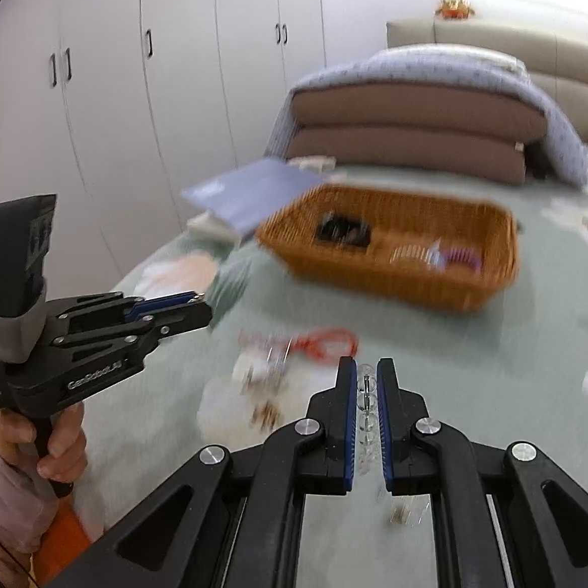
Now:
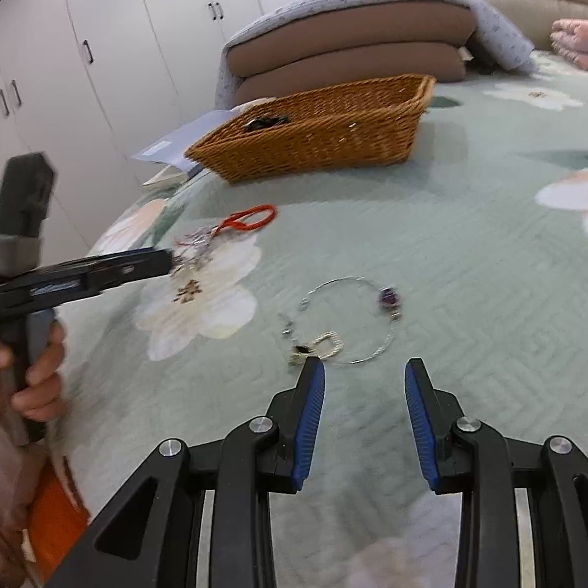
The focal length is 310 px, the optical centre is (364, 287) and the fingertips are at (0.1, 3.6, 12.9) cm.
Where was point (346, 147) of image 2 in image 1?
[432, 293]
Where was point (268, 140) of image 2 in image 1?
[355, 265]
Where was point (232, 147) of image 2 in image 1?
[315, 257]
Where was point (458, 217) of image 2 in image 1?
[523, 398]
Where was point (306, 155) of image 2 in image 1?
[388, 284]
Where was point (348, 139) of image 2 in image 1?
[438, 290]
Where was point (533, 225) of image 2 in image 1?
[578, 412]
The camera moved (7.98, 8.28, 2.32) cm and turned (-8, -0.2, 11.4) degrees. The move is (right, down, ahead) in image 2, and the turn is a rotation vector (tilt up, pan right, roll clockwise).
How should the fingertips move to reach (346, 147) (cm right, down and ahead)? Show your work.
In image 1: (432, 293)
Lens distortion: too large to triangulate
Estimated depth ≈ 27.0 cm
Right of the camera ≈ -1.7 cm
Down from the camera ≈ -13.2 cm
Offset = (right, down, depth) − fingertips = (-1.7, -13.2, 27.0) − (0.1, 3.6, 12.9) = (-1.8, -16.8, 14.1) cm
If I closed now, would that point be between the fingertips? no
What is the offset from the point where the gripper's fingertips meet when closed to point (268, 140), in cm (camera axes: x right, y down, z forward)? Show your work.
In image 1: (355, 265)
Lens distortion: too large to triangulate
Estimated depth ≈ 26.3 cm
Right of the camera ≈ -9.2 cm
Down from the camera ≈ -14.1 cm
Offset = (right, down, depth) − fingertips = (-9.2, -14.1, 26.3) − (0.1, 3.6, 12.9) = (-9.3, -17.7, 13.4) cm
If I closed now, would that point be between the fingertips? no
